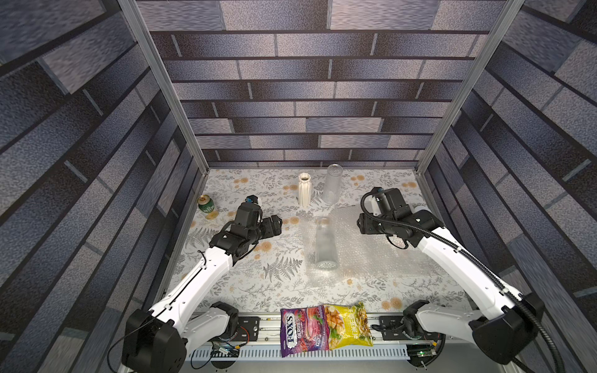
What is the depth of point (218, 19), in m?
0.751
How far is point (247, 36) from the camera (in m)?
0.795
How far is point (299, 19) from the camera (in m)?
0.761
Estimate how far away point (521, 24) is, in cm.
69.5
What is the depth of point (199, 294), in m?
0.452
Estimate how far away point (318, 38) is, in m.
0.806
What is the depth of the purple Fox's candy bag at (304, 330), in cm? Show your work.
Edge pixels: (279, 333), (329, 328)
True size ≈ 16.5 cm
Size in the image = sqrt((329 - 279)^2 + (333 - 328)^2) = 50 px
Focal length ≈ 230 px
Distance from the camera = focal length * true size / size in the image = 230 * 16.5 / 50 = 75.9 cm
